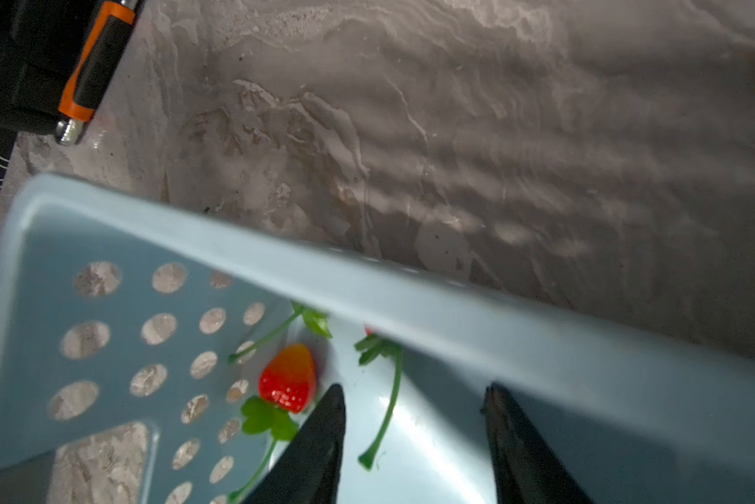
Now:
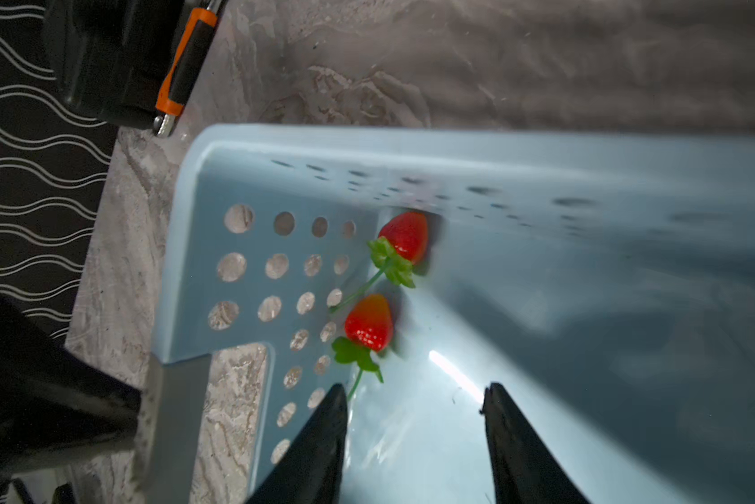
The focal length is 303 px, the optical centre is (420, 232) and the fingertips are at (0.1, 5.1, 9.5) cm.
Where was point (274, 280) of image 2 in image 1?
[154, 346]
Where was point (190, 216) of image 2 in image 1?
[13, 284]
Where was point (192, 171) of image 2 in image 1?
[16, 228]
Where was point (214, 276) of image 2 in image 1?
[58, 355]
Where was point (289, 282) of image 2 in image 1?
[177, 344]
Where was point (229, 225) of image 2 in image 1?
[83, 287]
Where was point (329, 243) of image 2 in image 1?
[237, 291]
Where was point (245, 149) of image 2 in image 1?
[80, 210]
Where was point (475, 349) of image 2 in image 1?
[404, 405]
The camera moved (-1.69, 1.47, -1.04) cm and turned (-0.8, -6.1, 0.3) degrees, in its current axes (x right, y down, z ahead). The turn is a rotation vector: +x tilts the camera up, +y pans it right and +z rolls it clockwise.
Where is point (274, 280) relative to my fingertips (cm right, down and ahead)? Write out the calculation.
In image 1: (154, 346)
Lens distortion: small
Without the rotation = (154, 346) rotated by (0.8, 6.1, -0.3) degrees = (208, 333)
Disparity in x = 208 − 274 = -66 px
Pixels from centre = 208 − 420 = -212 px
Depth = (focal length × move right − pixels from centre × move ahead) ÷ disparity = (303 × (-1.69) − (-212) × (-1.04)) ÷ (-66) = (-512.07 − 220.48) ÷ (-66) = -732.55 ÷ (-66) = 11.1 cm
Right of the camera = (x − centre x) × depth ÷ focal length = (274 − 420) × 11.1 ÷ 303 = -5.3 cm
Down from the camera = (y − centre y) × depth ÷ focal length = (280 − 232) × 11.1 ÷ 303 = 1.8 cm
Offset = (right, down, depth) − fingertips = (-5.3, 1.8, 11.1) − (0.1, 5.1, 9.5) = (-5.4, -3.3, 1.6) cm
Between the fingers? no
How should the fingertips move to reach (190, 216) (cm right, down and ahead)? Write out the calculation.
In image 1: (13, 284)
Lens distortion: small
Without the rotation = (13, 284) rotated by (0.8, 6.1, -0.3) degrees = (93, 275)
Disparity in x = 93 − 190 = -97 px
Pixels from centre = 93 − 420 = -327 px
Depth = (focal length × move right − pixels from centre × move ahead) ÷ disparity = (303 × (-1.69) − (-327) × (-1.04)) ÷ (-97) = (-512.07 − 340.08) ÷ (-97) = -852.15 ÷ (-97) = 8.8 cm
Right of the camera = (x − centre x) × depth ÷ focal length = (190 − 420) × 8.8 ÷ 303 = -6.7 cm
Down from the camera = (y − centre y) × depth ÷ focal length = (216 − 232) × 8.8 ÷ 303 = -0.5 cm
Offset = (right, down, depth) − fingertips = (-6.7, -0.5, 8.8) − (0.1, 5.1, 9.5) = (-6.8, -5.6, -0.7) cm
Between the fingers? no
